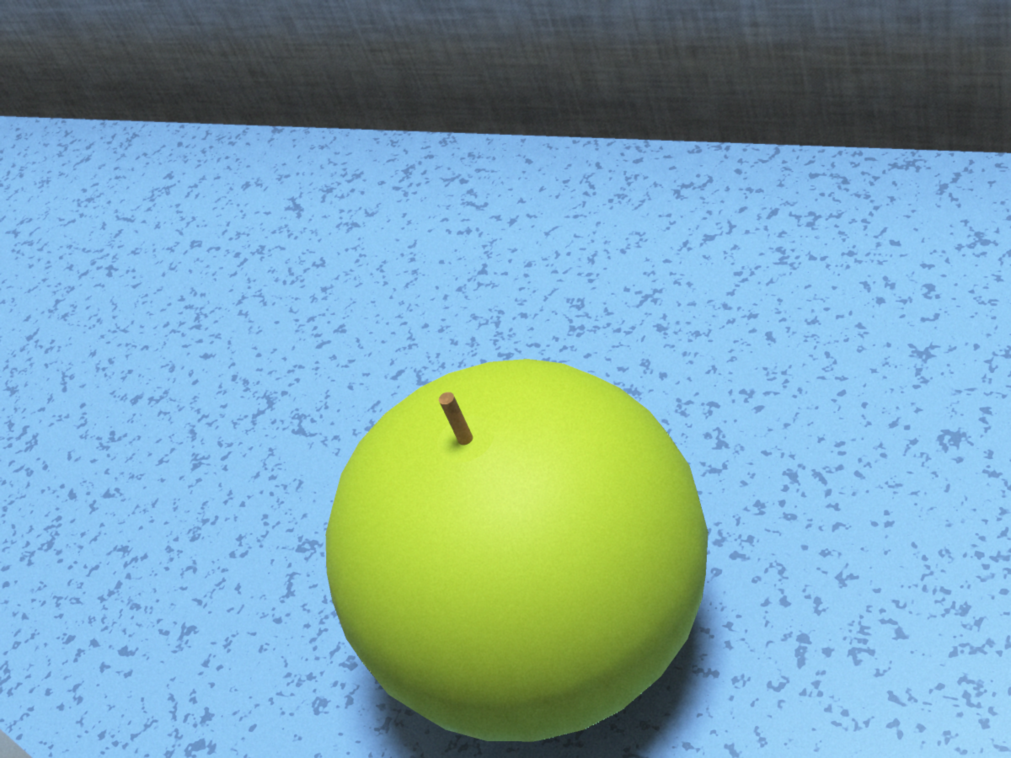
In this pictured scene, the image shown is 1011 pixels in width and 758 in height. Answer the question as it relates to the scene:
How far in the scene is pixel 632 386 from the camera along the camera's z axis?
11.95 inches

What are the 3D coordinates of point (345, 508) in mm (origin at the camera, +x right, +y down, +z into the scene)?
(-26, 21, 231)

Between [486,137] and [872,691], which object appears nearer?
[872,691]

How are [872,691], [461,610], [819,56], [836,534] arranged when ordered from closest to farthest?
[461,610] → [872,691] → [836,534] → [819,56]

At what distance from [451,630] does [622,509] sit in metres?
0.032

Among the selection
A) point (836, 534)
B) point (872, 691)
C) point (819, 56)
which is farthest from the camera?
point (819, 56)

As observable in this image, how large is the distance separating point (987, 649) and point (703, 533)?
5.4 cm

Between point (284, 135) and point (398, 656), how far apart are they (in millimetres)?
220

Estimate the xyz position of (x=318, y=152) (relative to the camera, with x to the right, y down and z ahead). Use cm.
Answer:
(-5.3, -6.4, 39.4)

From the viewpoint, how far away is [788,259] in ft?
1.036

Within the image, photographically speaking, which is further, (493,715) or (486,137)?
(486,137)

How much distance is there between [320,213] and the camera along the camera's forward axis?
1.230 feet

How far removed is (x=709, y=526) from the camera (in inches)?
10.78

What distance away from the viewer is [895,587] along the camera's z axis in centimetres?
25.4

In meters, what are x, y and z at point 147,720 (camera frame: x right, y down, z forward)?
(-0.072, 0.068, 0.280)

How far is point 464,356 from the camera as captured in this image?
1.063 feet

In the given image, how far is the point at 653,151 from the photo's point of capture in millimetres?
354

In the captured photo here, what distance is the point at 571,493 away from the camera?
0.709 ft

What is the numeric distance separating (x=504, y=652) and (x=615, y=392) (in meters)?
0.049

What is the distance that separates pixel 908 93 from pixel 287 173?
16.8 cm

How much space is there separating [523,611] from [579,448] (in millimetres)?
27

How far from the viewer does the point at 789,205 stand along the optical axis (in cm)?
32.7

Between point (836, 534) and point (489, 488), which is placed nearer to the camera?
point (489, 488)
